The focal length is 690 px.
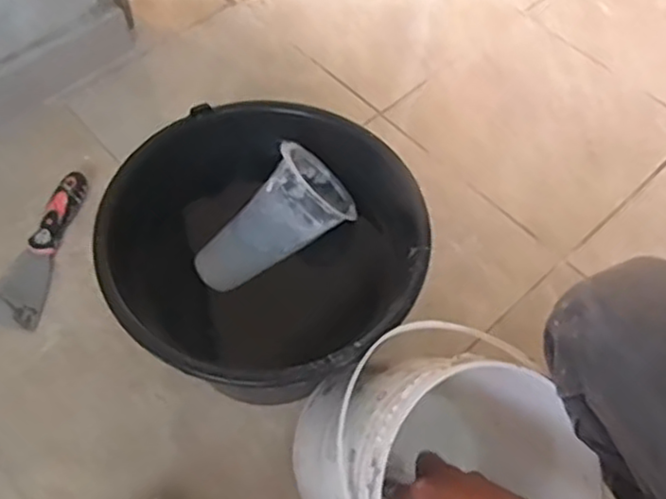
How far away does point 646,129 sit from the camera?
0.891 meters

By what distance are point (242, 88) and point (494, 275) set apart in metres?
0.401

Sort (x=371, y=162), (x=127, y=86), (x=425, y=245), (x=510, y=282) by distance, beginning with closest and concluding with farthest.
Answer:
1. (x=425, y=245)
2. (x=371, y=162)
3. (x=510, y=282)
4. (x=127, y=86)

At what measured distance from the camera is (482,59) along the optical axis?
941 mm

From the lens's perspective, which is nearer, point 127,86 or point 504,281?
point 504,281

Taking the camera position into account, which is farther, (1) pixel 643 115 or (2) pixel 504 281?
(1) pixel 643 115

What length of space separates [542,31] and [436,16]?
14.9 cm

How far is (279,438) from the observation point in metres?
0.670

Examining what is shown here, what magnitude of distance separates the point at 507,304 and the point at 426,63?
0.364 meters

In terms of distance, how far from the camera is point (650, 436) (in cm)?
42.5

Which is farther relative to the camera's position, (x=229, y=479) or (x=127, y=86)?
(x=127, y=86)

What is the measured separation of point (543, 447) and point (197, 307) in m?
0.316

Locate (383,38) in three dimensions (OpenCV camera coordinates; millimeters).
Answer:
(71, -296, 969)

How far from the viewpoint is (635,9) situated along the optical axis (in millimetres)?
1004

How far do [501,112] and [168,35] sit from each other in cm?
45.8

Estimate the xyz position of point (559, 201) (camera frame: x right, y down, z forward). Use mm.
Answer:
(268, -57, 826)

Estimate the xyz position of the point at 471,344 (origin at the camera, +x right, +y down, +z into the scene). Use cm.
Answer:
(14.6, 10.0, 73.1)

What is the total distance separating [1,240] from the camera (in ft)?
2.515

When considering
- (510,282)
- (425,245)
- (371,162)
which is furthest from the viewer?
(510,282)

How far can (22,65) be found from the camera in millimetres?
830

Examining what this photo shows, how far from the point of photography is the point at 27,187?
0.805 meters

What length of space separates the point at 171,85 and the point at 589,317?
631mm

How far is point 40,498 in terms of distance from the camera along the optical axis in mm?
622
